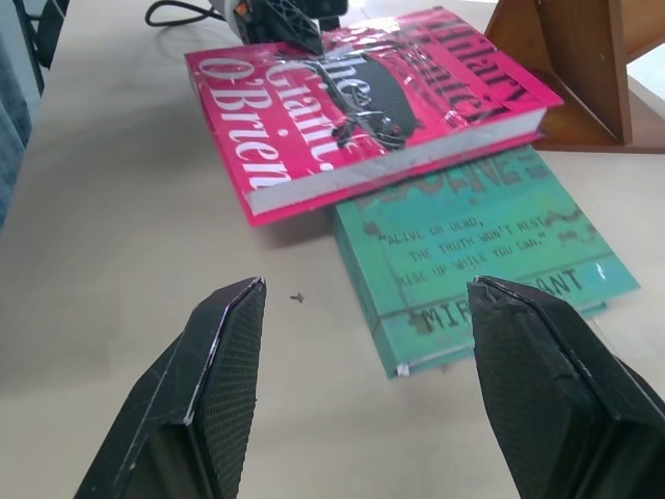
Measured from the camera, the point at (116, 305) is 242 mm away.
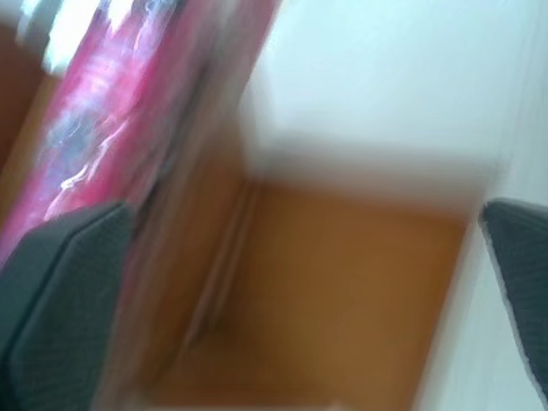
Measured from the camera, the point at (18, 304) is 63 mm away.
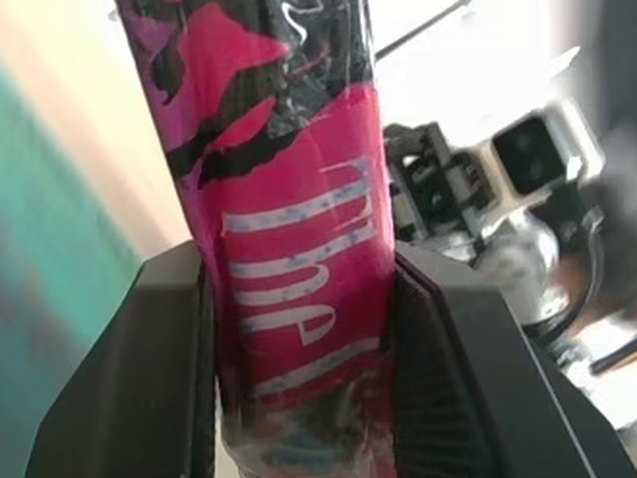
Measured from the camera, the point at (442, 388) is 72 mm away.
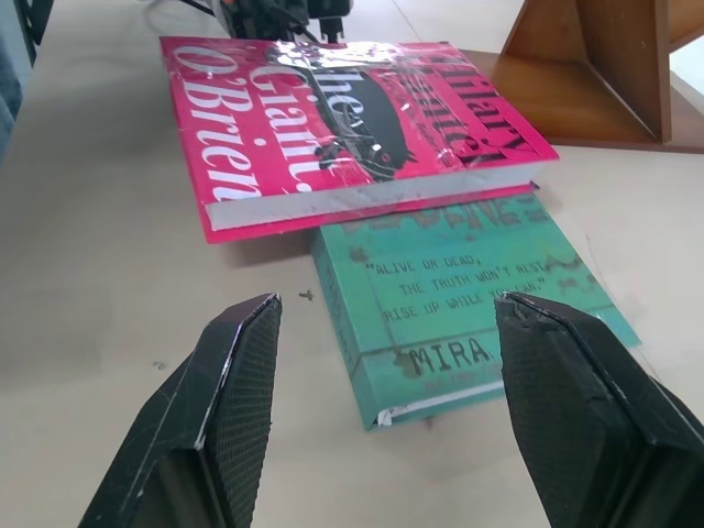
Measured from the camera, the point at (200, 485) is 60 mm away.
